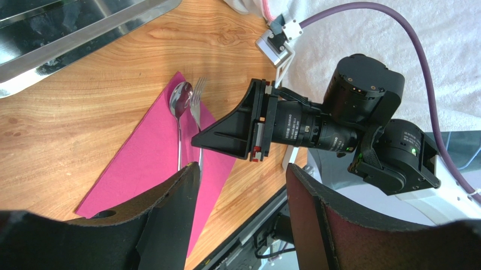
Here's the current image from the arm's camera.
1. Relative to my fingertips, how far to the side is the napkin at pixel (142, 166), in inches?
Left 5 inches
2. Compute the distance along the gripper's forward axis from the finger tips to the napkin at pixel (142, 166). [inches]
3 inches
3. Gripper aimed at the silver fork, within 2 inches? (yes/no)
No
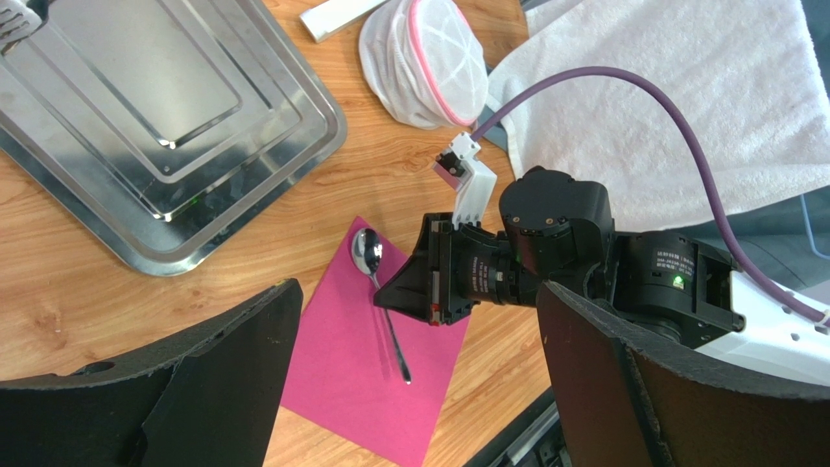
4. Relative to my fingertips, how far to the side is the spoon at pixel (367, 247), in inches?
Left 2 inches
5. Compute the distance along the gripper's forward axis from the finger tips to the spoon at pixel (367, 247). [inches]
8 inches
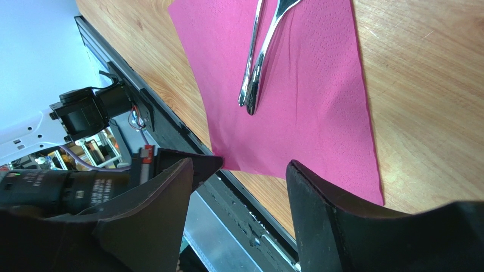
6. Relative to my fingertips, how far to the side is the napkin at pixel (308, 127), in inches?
Right 2 inches
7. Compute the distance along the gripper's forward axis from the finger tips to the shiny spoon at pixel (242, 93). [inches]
4 inches
